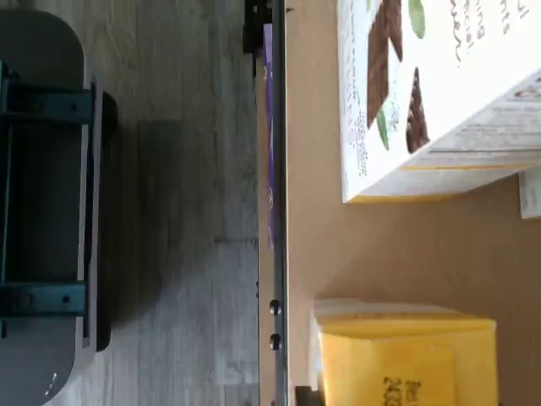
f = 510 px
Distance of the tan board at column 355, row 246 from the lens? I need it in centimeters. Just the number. 26.7
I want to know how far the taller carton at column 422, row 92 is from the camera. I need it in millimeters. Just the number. 142
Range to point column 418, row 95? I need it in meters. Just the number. 0.145
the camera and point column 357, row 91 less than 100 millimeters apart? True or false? False
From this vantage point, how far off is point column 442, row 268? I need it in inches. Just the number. 10.6
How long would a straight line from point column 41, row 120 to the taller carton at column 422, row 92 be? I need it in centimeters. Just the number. 59.9
